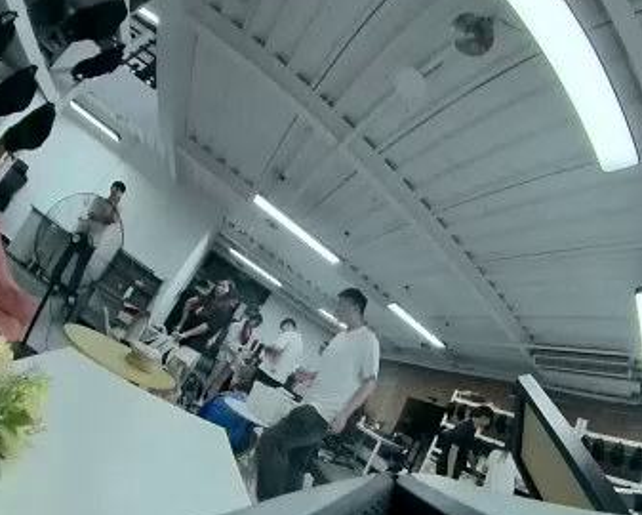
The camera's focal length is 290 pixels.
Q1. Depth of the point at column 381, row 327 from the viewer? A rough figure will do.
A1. roughly 5.3m

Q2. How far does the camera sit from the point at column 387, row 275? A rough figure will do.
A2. roughly 4.0m

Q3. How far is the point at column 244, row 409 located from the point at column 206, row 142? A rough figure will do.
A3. roughly 3.3m

